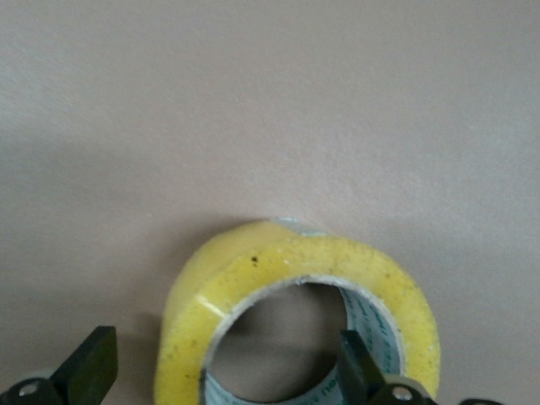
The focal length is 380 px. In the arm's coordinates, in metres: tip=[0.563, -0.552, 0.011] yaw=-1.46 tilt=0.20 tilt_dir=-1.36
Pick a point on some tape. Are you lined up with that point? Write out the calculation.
Tape: at (229, 291)
Going straight down, the gripper lands at: (226, 344)
Offset right in the image ≈ -0.005 m
Offset up in the image ≈ 0.039 m
Image right, in the arm's axes = (cos(yaw), sin(yaw)) = (cos(-1.46), sin(-1.46)) = (0.111, -0.994)
Image up, in the arm's axes = (-sin(yaw), cos(yaw)) = (0.994, 0.111)
Move = offset right · image right + offset up · image up = -0.005 · (0.111, -0.994) + 0.039 · (0.994, 0.111) = (0.038, 0.009) m
New position = tip + move = (0.563, -0.552) + (0.038, 0.009) = (0.601, -0.543) m
Distance to move = √(0.038² + 0.009²) = 0.039 m
Lined up (within 0.02 m)? 0.039 ≥ 0.02, so no
